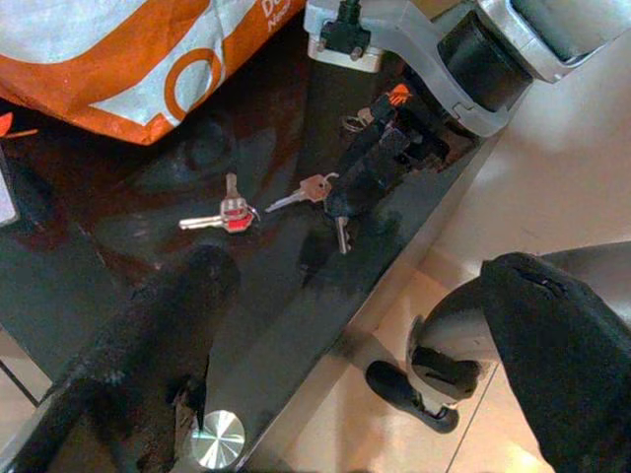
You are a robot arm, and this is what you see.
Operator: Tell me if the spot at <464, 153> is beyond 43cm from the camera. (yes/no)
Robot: no
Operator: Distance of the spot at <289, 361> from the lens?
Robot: Somewhere near 22.0cm.
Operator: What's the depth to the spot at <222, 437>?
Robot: The spot at <222, 437> sits about 19.7cm away.
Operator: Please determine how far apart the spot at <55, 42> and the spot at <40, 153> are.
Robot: Roughly 9.7cm.
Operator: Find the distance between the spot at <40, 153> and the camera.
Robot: About 27.9cm from the camera.
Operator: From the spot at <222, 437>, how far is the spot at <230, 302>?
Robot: Around 13.2cm.
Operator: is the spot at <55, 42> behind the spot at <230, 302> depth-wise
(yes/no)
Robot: yes
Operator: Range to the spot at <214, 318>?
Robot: 8.6cm from the camera.
